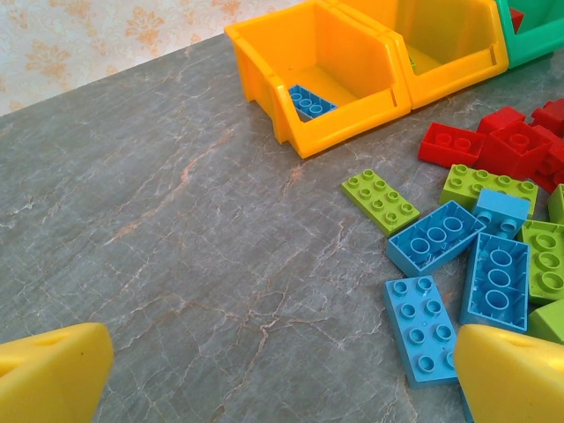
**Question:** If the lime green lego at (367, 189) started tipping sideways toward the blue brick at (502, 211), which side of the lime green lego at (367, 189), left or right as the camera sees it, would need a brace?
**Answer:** Right.

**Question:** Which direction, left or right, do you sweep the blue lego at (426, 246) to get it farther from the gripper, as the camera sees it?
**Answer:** Right.

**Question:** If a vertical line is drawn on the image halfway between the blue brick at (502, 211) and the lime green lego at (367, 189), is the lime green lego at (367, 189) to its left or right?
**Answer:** Left.

